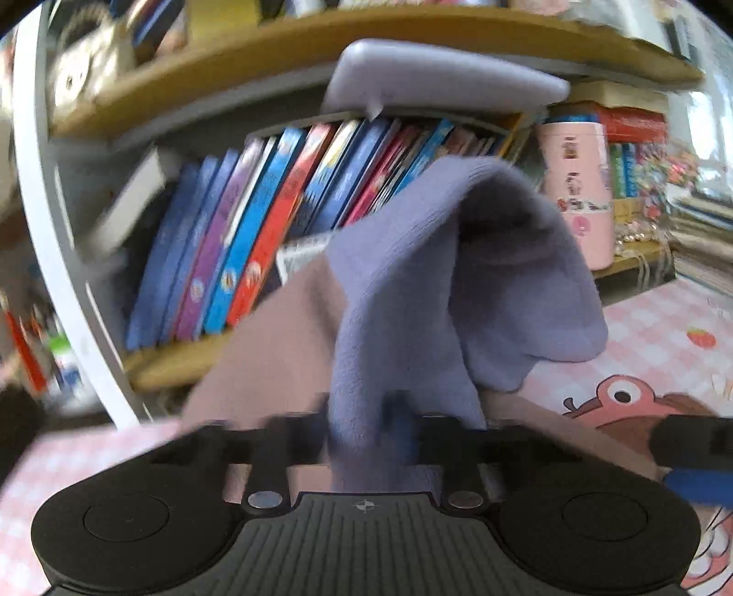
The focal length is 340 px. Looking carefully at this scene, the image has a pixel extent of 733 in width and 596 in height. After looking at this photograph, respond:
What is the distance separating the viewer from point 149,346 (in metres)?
0.355

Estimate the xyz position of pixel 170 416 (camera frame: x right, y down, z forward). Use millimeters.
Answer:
(-209, 105, 309)

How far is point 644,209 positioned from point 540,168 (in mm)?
232

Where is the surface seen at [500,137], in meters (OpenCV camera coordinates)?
(0.149, -0.201, 0.323)

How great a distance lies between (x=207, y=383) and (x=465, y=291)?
18.8cm

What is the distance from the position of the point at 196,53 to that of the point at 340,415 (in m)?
0.307

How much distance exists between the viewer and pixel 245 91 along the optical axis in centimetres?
30.4

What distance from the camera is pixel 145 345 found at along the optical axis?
1.164ft

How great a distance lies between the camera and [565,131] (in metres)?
0.269

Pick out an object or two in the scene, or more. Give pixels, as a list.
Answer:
- purple garment (458, 275)

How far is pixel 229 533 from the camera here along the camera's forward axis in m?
0.048

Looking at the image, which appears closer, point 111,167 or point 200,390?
point 200,390

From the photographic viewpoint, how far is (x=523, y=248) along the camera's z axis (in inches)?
7.56

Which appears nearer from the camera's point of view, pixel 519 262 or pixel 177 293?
pixel 519 262

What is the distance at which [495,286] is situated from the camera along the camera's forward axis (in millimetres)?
222

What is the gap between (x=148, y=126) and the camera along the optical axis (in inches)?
11.74

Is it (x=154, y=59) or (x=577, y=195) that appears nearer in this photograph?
(x=154, y=59)

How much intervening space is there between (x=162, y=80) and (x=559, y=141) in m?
0.392
